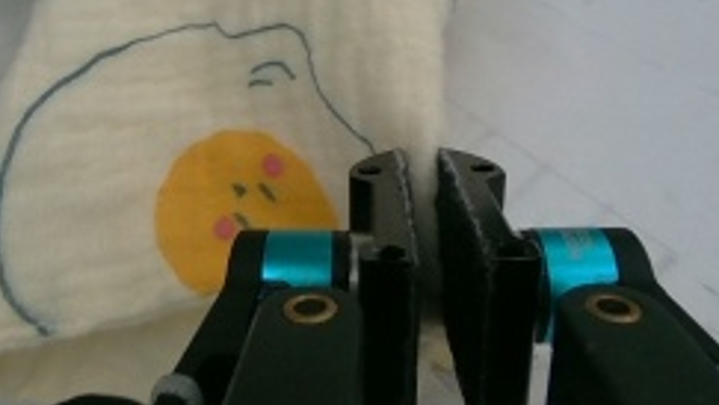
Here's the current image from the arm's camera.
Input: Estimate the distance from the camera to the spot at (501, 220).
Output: 8.4 centimetres
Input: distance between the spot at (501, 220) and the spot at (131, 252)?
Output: 8.3 centimetres
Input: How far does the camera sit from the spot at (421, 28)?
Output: 14.2 centimetres
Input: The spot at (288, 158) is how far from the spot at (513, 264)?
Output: 8.1 centimetres
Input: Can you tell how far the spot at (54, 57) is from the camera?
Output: 14.3 centimetres
